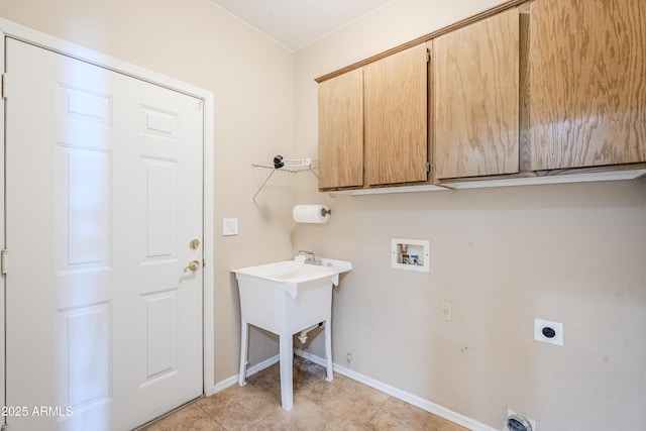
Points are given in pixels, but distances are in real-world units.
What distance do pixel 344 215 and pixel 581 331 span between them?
1470mm

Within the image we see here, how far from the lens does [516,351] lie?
1.51 meters

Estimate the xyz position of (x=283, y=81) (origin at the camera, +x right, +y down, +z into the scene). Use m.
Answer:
(-0.34, -1.16, 2.46)

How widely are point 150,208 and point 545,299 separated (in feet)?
7.19

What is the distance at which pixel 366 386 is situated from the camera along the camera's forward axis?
2.06 metres

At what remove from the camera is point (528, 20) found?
1.25m

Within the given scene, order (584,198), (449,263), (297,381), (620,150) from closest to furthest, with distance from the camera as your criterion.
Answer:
(620,150)
(584,198)
(449,263)
(297,381)

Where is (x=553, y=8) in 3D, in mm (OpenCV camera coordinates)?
(946, -849, 1169)

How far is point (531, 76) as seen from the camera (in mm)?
1216

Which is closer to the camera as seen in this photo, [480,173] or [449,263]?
[480,173]

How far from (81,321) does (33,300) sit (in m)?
0.23

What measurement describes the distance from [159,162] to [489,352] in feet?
7.20

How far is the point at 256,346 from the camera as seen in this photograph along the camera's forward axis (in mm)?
2273

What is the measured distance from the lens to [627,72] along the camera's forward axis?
1042 mm

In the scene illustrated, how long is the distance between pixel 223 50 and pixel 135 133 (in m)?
0.90

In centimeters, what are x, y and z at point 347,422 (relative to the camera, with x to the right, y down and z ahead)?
(15, 123, 170)

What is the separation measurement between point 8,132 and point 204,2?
1.39 m

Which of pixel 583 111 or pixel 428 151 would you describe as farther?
pixel 428 151

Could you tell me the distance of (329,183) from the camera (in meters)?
1.94

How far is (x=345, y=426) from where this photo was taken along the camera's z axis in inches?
65.7

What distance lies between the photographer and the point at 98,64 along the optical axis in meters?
1.47

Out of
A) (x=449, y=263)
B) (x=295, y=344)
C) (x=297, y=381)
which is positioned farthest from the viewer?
(x=295, y=344)

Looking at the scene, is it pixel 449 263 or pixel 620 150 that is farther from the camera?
pixel 449 263
